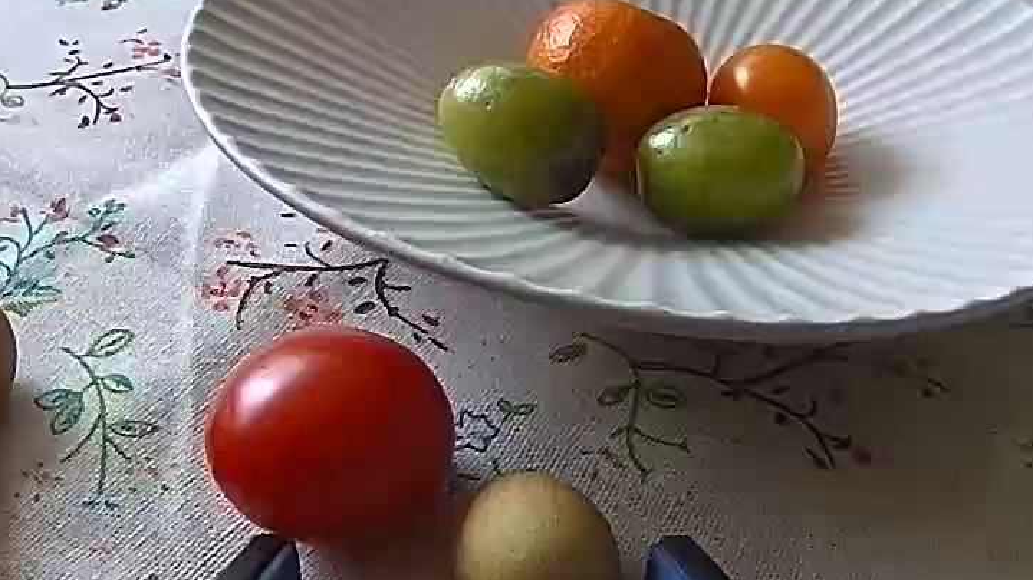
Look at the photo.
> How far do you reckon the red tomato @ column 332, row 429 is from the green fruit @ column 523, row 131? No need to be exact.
About 3 inches.
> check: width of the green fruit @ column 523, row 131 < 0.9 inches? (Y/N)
N.
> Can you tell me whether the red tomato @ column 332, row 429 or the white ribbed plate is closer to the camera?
The red tomato.
